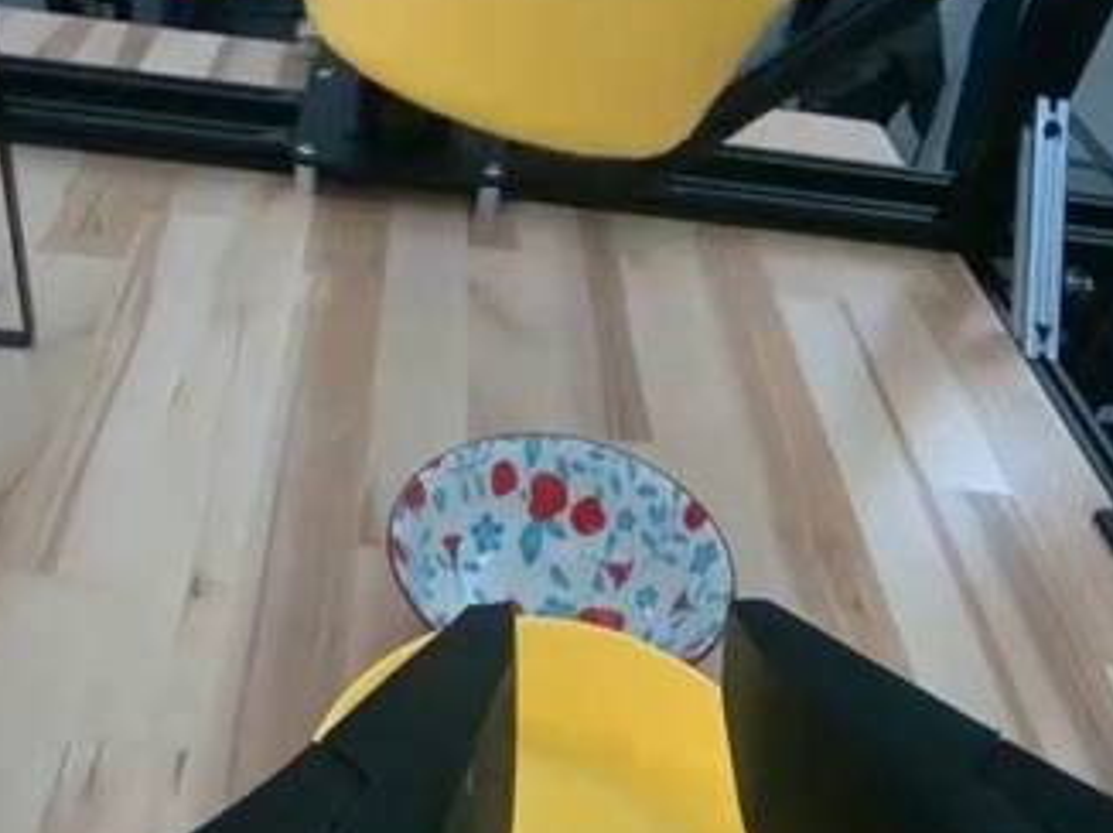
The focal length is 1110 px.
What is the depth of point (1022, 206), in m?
0.65
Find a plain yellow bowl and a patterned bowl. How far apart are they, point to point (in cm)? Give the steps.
Plain yellow bowl: pixel (547, 8), depth ≈ 21.1 cm
Patterned bowl: pixel (541, 524), depth ≈ 43.2 cm
Difference in the image plane ≈ 11.0 cm
Depth difference = 43.2 - 21.1 = 22.1 cm
Distance = sqrt(difference in the image plane^2 + depth difference^2) = sqrt(11.0^2 + 22.1^2) = 24.7 cm
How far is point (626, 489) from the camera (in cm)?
42.9
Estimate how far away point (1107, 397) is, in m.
0.78
